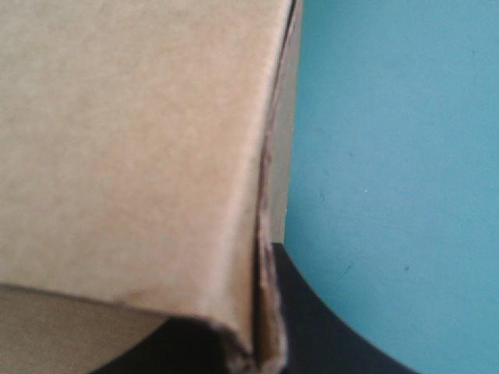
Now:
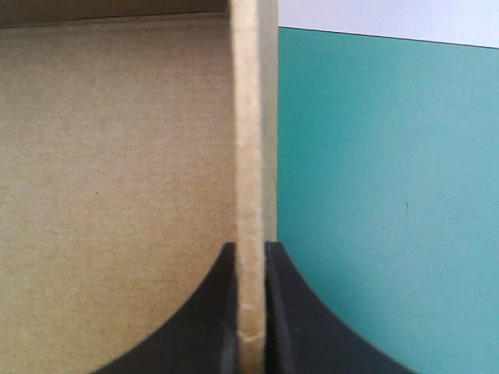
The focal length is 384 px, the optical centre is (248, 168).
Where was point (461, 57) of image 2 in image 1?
out of view
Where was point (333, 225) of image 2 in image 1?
[369, 78]
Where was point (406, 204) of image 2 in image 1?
[472, 55]
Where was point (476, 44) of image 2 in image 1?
out of view
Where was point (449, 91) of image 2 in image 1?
out of view
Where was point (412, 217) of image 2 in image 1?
[479, 72]
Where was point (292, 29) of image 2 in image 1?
out of view
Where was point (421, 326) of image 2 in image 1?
[478, 208]
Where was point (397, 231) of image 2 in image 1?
[456, 89]
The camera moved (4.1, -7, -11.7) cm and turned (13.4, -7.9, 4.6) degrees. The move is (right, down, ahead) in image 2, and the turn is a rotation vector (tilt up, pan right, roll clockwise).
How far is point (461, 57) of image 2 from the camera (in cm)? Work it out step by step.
In image 1: out of view, so can't triangulate
Estimated depth ≈ 45.1 cm
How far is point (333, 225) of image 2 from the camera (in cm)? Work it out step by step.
In image 1: (369, 78)
Lens distortion: small
Without the rotation = (369, 78) rotated by (-13.4, 7.9, -4.6) degrees = (421, 155)
Parallax in x = 421 − 333 = 88 px
Pixels from centre = 421 − 248 = 173 px
Depth = (focal length × move right − pixels from centre × move ahead) / parallax = (384 × 4.1 − 173 × (-11.7)) / 88 = (1574.4 − (-2024.1)) / 88 = 3598.5 / 88 = 40.9 cm
